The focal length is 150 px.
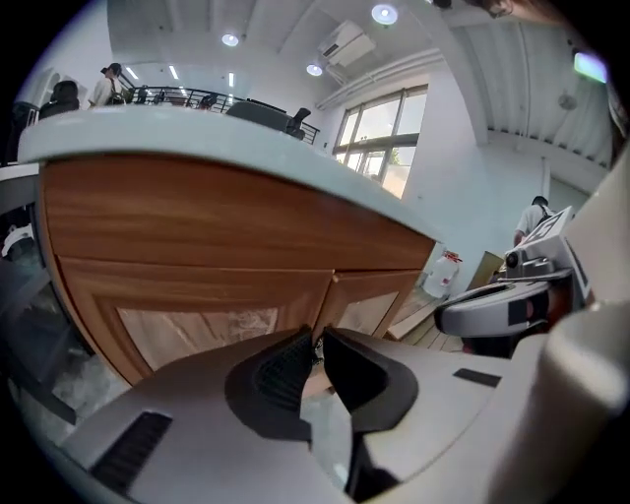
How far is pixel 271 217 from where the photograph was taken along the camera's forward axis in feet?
0.338

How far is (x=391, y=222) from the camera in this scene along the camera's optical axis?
0.175 meters

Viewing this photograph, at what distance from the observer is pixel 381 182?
334.6 cm

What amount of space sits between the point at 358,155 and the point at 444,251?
11.910 ft

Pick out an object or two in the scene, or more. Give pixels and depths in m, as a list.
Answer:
- cabinet doors [196, 294]: 0.097 m

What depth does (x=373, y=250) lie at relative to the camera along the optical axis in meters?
0.182

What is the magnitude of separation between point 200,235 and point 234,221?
0.025 metres

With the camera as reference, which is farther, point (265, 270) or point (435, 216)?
point (435, 216)

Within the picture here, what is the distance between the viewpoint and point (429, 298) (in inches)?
53.99

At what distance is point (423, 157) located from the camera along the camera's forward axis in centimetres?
217.7

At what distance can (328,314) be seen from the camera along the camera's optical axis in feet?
0.628

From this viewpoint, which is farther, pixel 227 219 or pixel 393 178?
pixel 393 178

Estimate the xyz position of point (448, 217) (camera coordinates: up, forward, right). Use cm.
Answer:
(55.6, 190.0, 212.6)

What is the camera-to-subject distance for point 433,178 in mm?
2069

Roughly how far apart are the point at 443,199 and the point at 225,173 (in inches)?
117.40

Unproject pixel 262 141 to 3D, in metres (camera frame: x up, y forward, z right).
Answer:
(0.062, 0.070, -0.030)

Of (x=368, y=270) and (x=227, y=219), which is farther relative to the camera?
(x=368, y=270)

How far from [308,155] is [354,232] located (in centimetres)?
9.1
